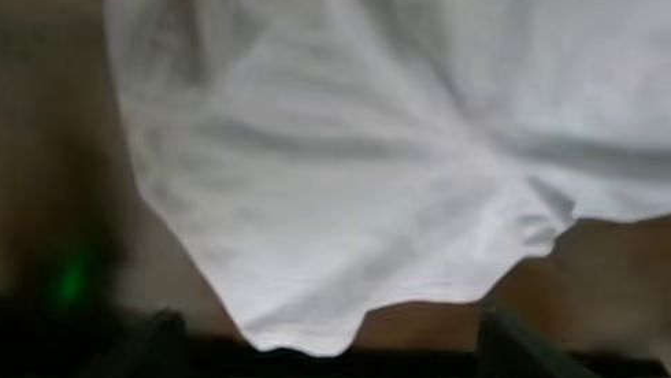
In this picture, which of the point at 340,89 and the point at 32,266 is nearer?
the point at 340,89

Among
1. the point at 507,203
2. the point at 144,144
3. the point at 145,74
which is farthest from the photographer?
the point at 507,203

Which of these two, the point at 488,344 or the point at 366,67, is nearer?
the point at 488,344

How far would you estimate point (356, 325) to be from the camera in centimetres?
25.9

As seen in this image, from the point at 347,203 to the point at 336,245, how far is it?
0.031 meters

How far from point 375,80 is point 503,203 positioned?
4.13 inches

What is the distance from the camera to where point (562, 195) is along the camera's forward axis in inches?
8.80

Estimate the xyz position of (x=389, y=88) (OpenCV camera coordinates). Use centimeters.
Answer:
(1.8, -3.5, 15.2)

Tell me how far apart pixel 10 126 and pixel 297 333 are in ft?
0.585

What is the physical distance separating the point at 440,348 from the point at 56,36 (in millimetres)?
354

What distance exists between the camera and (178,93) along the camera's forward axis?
0.450ft

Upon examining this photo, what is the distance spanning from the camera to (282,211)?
19.1 centimetres

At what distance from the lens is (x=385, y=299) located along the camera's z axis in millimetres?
254

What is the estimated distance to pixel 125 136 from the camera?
147mm

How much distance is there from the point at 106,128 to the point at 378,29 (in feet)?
0.306

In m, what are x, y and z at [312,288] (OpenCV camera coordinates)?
(-0.012, 0.052, 0.237)

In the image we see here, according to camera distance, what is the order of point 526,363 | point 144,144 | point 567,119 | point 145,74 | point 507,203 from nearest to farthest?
point 526,363
point 145,74
point 144,144
point 567,119
point 507,203

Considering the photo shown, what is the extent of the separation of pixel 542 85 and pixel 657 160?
0.102m

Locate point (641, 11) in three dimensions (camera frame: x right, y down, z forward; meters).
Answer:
(0.104, -0.060, 0.151)

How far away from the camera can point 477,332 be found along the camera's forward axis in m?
0.368

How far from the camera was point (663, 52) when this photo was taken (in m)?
0.168

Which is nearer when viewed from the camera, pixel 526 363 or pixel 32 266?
pixel 526 363

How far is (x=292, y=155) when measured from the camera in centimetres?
16.7
